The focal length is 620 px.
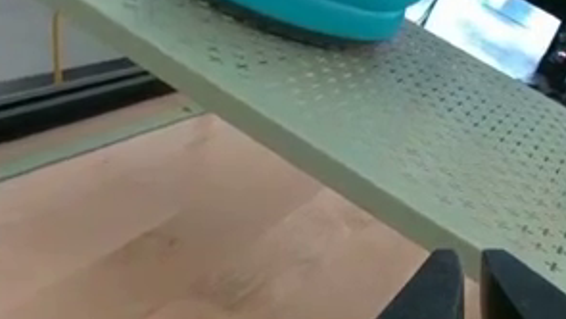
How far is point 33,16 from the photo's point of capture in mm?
2523

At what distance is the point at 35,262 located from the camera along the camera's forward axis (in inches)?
14.17

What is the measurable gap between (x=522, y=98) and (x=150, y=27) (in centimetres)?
22.5

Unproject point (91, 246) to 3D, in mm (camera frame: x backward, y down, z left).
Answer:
(-380, 50, 106)

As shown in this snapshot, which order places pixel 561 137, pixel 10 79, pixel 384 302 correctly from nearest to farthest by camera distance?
pixel 561 137, pixel 384 302, pixel 10 79

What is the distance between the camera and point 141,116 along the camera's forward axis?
0.51 m

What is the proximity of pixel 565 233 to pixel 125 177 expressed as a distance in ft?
0.98

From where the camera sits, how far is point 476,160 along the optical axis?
0.889ft

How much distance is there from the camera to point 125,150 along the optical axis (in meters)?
0.47

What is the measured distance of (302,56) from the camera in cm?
30.5

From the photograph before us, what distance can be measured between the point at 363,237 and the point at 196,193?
12.5cm

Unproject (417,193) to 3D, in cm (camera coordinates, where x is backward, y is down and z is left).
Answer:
(-23.0, 1.3, -5.1)

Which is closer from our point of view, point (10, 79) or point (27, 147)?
point (27, 147)

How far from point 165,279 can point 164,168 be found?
0.11 meters

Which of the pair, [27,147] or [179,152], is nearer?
[27,147]

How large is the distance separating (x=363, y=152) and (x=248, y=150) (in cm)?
28.1

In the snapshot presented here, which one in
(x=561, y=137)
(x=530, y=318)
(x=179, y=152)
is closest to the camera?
(x=530, y=318)

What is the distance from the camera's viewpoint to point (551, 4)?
110.2cm

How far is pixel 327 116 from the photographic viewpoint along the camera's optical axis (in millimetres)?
260

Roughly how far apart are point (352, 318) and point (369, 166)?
0.601ft

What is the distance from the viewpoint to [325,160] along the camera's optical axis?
234mm

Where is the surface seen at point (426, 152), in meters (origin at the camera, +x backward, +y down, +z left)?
(-0.261, -0.003, -0.062)
